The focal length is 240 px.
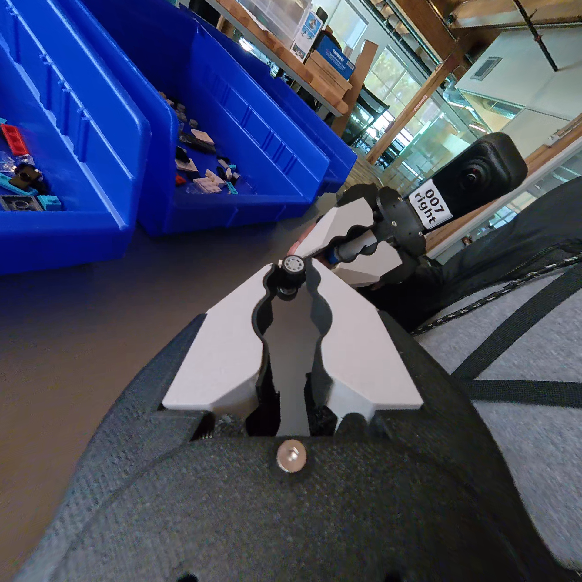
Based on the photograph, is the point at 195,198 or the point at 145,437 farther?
the point at 195,198

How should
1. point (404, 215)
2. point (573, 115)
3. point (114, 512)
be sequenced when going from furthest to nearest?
point (573, 115) → point (404, 215) → point (114, 512)

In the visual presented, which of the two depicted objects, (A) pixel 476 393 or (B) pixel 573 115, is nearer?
(A) pixel 476 393

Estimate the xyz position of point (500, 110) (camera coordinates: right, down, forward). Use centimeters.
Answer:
(372.2, -319.6, 433.0)

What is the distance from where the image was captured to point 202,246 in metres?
0.233

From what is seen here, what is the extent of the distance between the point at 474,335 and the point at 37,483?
31.4cm

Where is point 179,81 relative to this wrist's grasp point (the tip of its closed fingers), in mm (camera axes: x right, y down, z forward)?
(-167, -298, 213)

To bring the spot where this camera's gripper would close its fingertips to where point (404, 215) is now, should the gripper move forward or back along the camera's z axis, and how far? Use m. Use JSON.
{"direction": "forward", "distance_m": 0.079}

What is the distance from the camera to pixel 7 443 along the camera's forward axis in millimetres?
100

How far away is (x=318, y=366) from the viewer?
0.075m

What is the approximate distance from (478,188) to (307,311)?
180mm

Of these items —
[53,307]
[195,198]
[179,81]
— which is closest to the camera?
[53,307]

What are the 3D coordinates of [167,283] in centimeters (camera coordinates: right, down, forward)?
(-9.5, -0.5, 18.7)

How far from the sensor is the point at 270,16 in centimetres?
106.9

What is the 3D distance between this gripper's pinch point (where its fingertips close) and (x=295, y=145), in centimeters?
23.3

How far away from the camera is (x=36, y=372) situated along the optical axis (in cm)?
11.8

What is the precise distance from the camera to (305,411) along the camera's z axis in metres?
0.191

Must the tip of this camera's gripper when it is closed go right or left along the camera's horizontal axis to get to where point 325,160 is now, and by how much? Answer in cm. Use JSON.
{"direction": "right", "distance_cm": 4.2}

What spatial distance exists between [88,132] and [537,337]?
0.339 m

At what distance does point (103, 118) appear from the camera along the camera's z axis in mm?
123

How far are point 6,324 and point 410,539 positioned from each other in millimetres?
182

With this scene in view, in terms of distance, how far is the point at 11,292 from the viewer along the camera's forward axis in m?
0.130

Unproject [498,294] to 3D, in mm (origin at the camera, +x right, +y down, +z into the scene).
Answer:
(205, 4, 242)

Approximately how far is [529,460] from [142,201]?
32.1 centimetres

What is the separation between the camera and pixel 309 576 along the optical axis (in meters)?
0.037

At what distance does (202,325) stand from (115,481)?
47 mm
